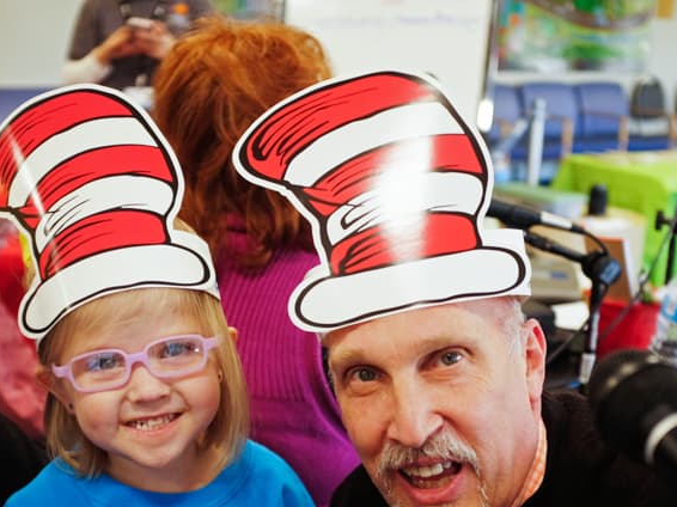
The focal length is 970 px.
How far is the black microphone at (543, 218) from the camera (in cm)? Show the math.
Opposite edges: (488, 209), (587, 234)
Real size parallel to the image plane ≈ 16.9 cm
Size in the image = √((587 − 488)² + (234 − 209)²) = 102 px
Distance = focal length × real size ÷ size in the image = 970 × 16.9 ÷ 102 = 160.7 cm
